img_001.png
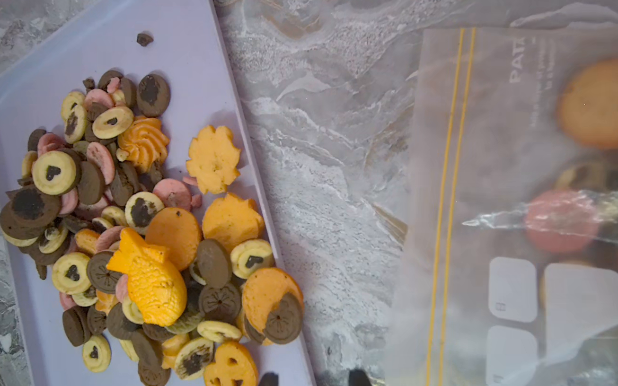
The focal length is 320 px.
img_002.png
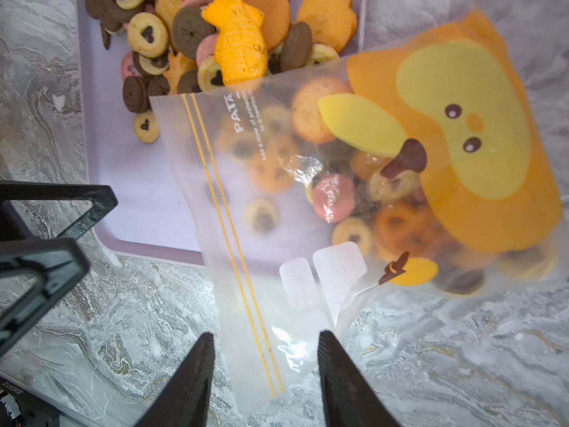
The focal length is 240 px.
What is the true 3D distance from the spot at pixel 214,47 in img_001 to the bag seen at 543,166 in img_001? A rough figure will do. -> Around 0.22 metres
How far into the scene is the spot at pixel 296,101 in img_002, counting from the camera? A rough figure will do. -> Around 0.15 metres
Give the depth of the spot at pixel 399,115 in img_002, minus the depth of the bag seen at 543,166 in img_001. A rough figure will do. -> -0.03 metres
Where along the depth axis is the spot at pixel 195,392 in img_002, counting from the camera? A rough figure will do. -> Around 0.07 metres
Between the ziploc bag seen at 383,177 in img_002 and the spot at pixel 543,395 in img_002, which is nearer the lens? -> The ziploc bag seen at 383,177 in img_002
